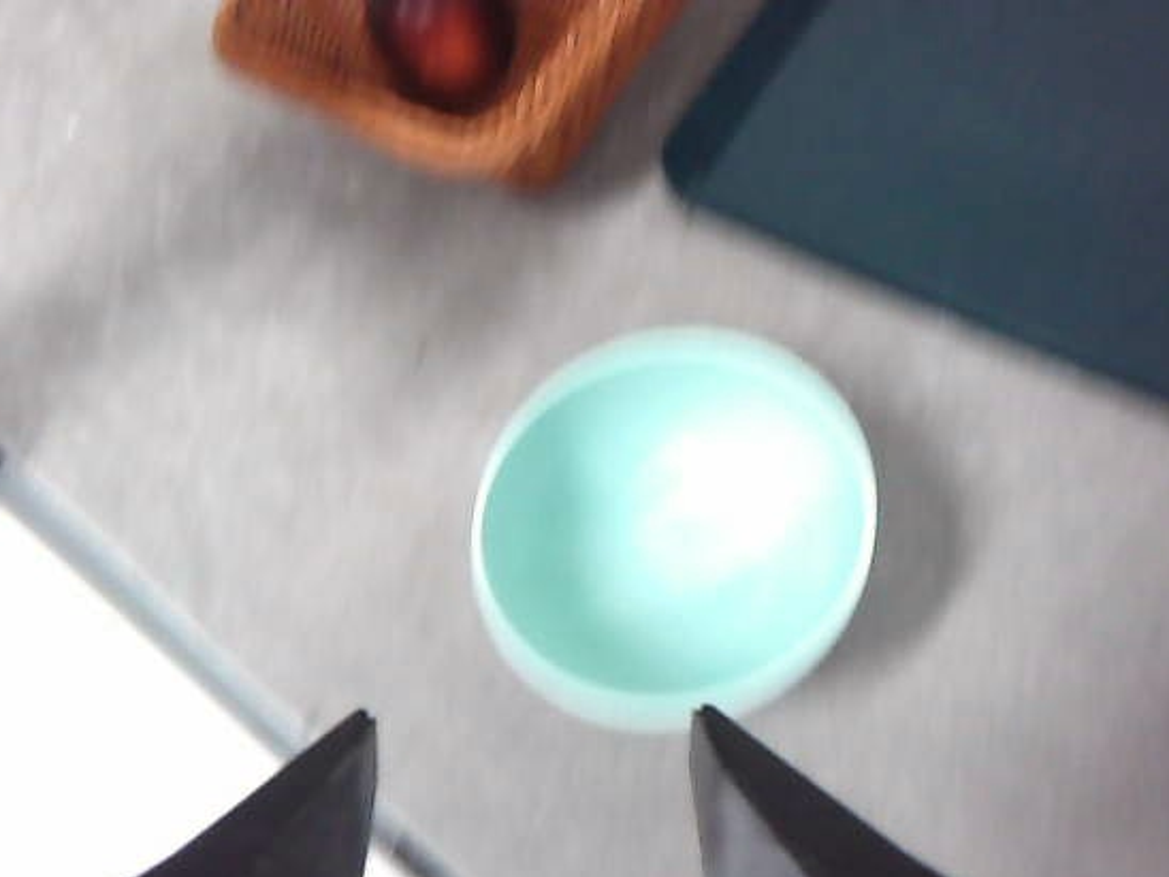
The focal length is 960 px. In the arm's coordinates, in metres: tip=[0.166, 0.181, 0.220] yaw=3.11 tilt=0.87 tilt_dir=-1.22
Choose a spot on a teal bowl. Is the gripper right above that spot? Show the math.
Teal bowl: pixel (677, 523)
Where the gripper would land: (793, 859)
Gap right in the picture ≈ -0.028 m
Gap up in the picture ≈ 0.111 m
Picture right, in the arm's axes = (cos(yaw), sin(yaw)) = (cos(3.11), sin(3.11)) = (-1.000, 0.032)
Picture up, in the arm's axes = (-sin(yaw), cos(yaw)) = (-0.032, -1.000)
Move = gap right · picture right + gap up · picture up = -0.028 · (-1.000, 0.032) + 0.111 · (-0.032, -1.000) = (0.024, -0.112) m
New position = tip + move = (0.166, 0.181) + (0.024, -0.112) = (0.190, 0.069) m
Length of the move = √(0.024² + (-0.112)²) = 0.115 m
Lined up (within 0.02 m)? 0.115 ≥ 0.02, so no
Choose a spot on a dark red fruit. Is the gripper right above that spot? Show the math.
Dark red fruit: pixel (444, 39)
Where the gripper would land: (793, 859)
Gap right in the picture ≈ -0.095 m
Gap up in the picture ≈ 0.310 m
Picture right, in the arm's axes = (cos(yaw), sin(yaw)) = (cos(3.11), sin(3.11)) = (-1.000, 0.032)
Picture up, in the arm's axes = (-sin(yaw), cos(yaw)) = (-0.032, -1.000)
Move = gap right · picture right + gap up · picture up = -0.095 · (-1.000, 0.032) + 0.310 · (-0.032, -1.000) = (0.085, -0.313) m
New position = tip + move = (0.166, 0.181) + (0.085, -0.313) = (0.251, -0.132) m
Length of the move = √(0.085² + (-0.313)²) = 0.324 m
Lined up (within 0.02 m)? 0.324 ≥ 0.02, so no
